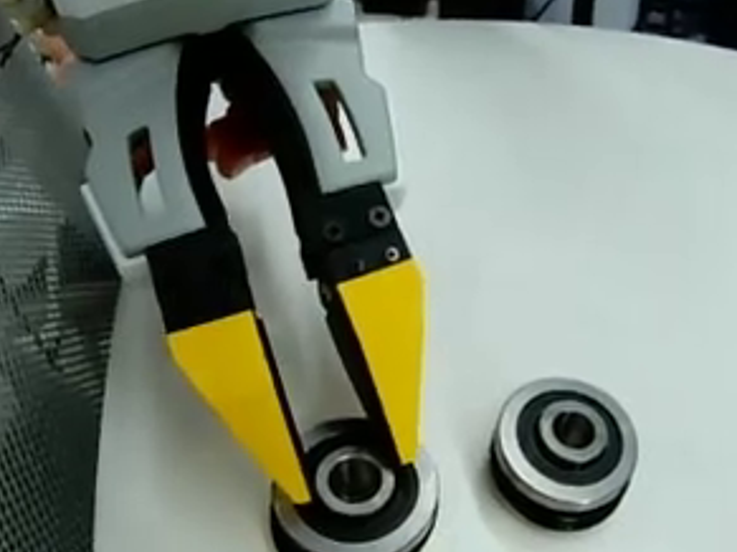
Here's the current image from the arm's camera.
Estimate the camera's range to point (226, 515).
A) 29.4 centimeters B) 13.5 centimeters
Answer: B)
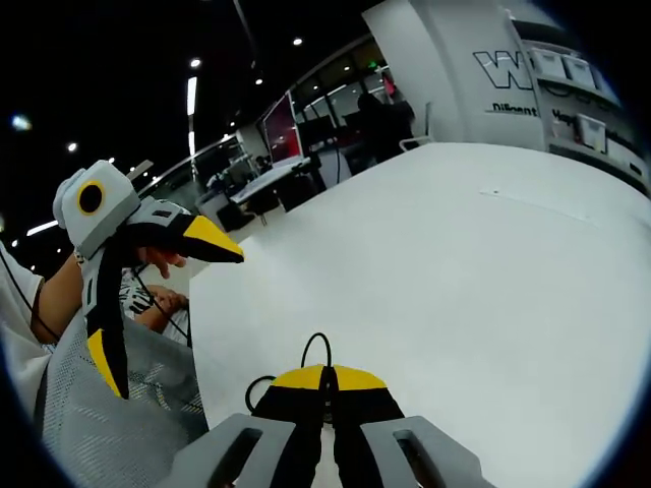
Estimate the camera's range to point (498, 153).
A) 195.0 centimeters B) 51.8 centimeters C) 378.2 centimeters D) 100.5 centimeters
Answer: B)
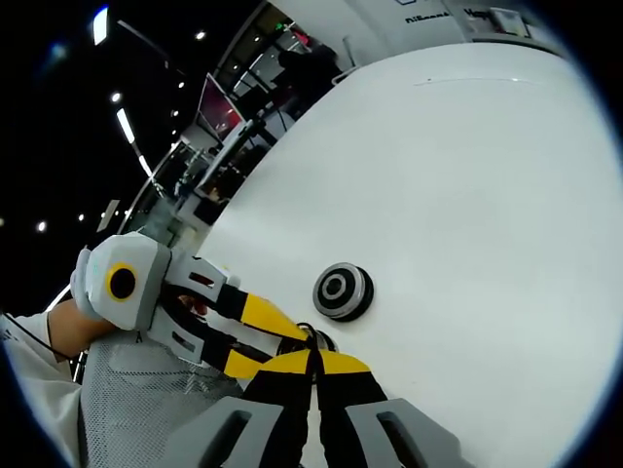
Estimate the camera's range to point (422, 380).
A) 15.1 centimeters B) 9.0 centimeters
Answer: B)
